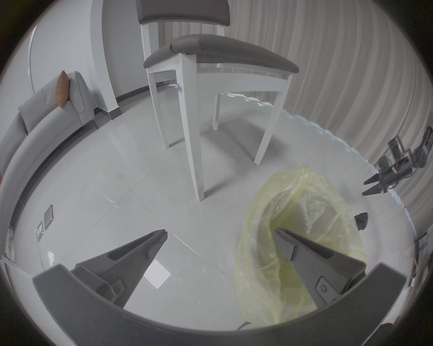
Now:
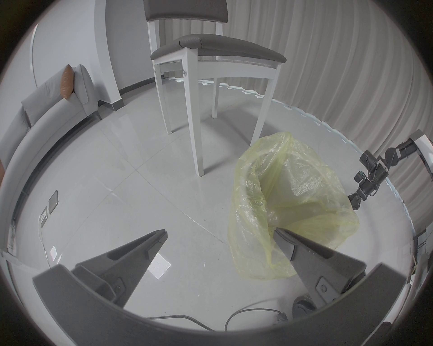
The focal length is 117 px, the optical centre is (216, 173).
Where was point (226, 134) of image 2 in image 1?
[228, 149]
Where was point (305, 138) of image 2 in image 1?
[309, 150]
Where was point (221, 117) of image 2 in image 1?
[222, 129]
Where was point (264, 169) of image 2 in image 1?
[277, 211]
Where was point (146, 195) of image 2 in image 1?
[142, 221]
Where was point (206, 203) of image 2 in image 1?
[207, 232]
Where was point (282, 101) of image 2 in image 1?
[284, 109]
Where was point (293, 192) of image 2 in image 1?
[306, 230]
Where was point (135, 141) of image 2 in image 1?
[130, 156]
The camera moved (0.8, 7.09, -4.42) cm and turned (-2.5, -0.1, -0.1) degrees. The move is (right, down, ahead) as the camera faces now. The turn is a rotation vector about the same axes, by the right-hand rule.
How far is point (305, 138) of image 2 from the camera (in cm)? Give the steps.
In image 1: (309, 150)
Lens distortion: too large to triangulate
Depth by eye ≈ 73.2 cm
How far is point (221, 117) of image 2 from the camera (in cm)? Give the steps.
In image 1: (222, 129)
Lens distortion: small
Without the rotation = (222, 129) rotated by (2.5, 0.1, 0.1) degrees = (222, 123)
Parallax in y = 123 − 117 = 6 px, too small to triangulate
Depth by eye ≈ 79.2 cm
